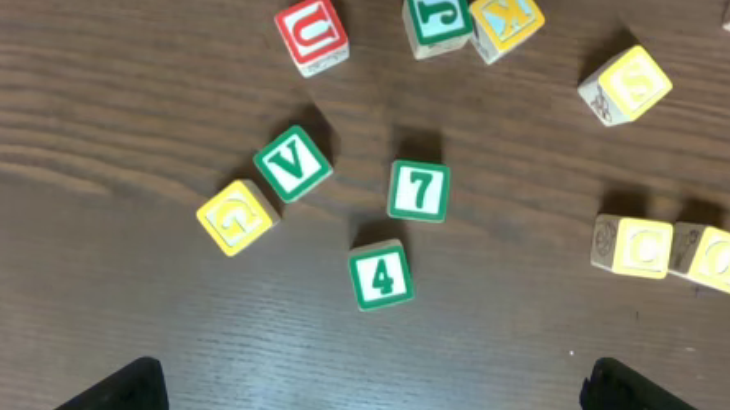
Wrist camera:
The width of the yellow cube located at (238, 217) is 3.3 cm.
The span of the green cube located at (292, 164) from edge to edge is 3.1 cm.
The distance from the yellow cube located at (238, 217) to the green cube located at (292, 164) is 4.0 cm.
